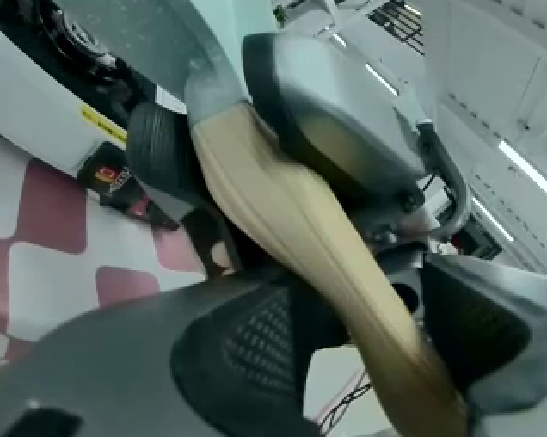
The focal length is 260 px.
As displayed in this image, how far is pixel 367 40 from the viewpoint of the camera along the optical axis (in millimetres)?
4248

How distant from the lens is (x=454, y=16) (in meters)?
1.67

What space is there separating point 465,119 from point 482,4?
6.877ft

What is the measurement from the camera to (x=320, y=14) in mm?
1540

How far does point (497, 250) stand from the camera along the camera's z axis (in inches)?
171.01

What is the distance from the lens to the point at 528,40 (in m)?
0.95

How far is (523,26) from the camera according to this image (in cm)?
95.9

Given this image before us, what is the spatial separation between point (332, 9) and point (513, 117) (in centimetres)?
257.5

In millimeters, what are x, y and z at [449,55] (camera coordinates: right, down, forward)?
(2119, -1989, 2276)

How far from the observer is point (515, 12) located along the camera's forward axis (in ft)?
3.25

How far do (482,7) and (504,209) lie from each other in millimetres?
4162

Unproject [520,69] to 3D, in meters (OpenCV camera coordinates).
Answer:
(2.226, -1.279, 1.378)

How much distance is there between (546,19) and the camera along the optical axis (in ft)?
2.57

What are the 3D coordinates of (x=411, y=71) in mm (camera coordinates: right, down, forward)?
(2407, -2637, 3720)

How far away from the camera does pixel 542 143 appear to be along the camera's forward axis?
1746 mm

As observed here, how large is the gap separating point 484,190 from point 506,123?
2.39 metres
